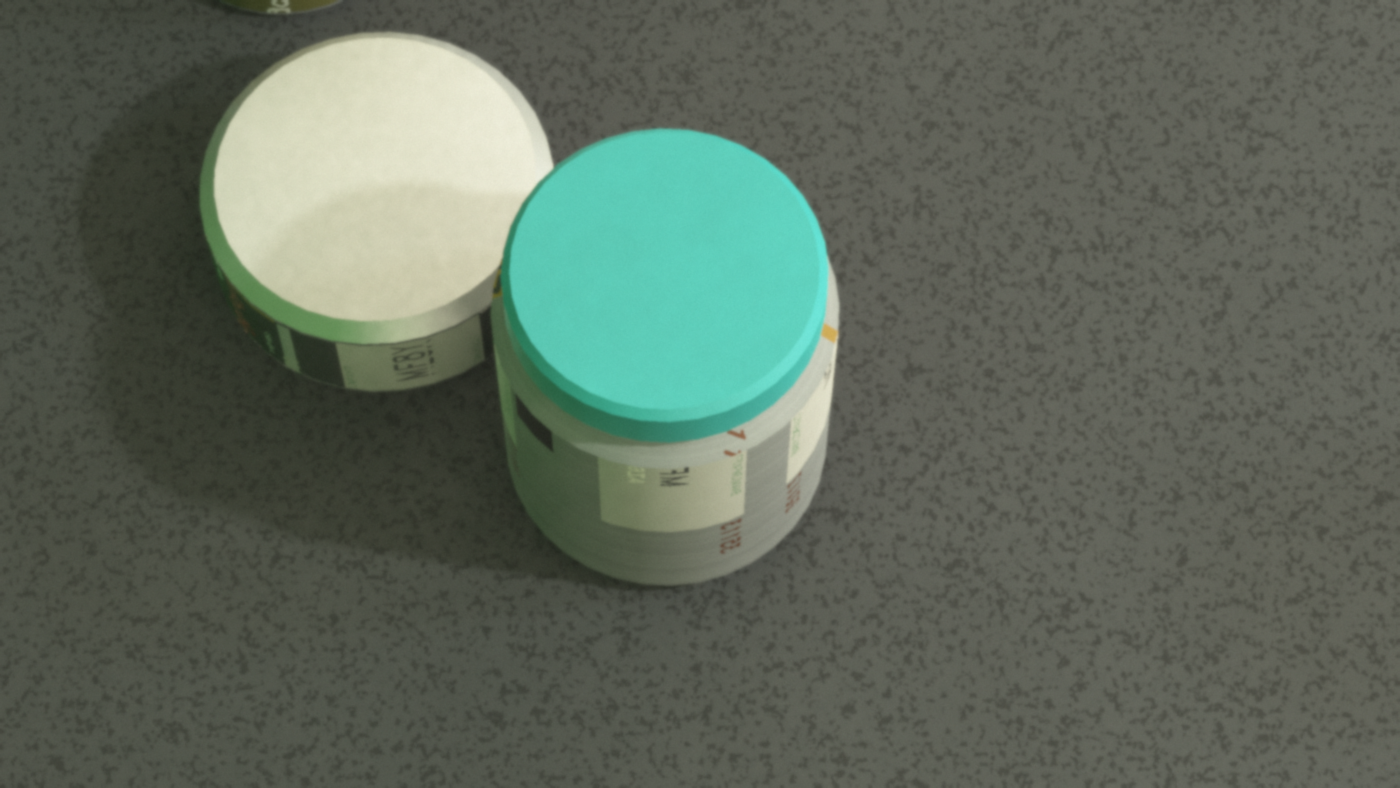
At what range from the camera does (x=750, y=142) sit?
2.684 feet

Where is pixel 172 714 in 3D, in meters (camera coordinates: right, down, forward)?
(-0.123, 0.075, 0.754)

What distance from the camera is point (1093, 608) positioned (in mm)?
766

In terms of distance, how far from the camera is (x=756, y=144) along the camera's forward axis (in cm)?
81.8

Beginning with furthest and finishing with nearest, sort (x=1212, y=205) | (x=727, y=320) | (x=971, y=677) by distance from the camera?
(x=1212, y=205)
(x=971, y=677)
(x=727, y=320)

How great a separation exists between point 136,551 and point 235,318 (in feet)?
0.21

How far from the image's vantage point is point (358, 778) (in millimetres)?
748

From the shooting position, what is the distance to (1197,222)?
80.9cm

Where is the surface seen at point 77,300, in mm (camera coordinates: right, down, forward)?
(-154, -23, 798)

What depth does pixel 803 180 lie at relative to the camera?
81.4 cm

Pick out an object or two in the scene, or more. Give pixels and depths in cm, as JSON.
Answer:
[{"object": "jar", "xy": [665, 355], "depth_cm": 68.8}]

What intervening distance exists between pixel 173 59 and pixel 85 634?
157 millimetres

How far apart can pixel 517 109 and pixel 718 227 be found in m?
0.10

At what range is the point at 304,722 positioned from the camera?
2.471 feet

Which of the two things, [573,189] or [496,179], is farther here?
[496,179]

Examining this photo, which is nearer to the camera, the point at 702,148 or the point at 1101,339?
the point at 702,148

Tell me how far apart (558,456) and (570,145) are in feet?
0.43

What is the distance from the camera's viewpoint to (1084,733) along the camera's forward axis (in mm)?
753
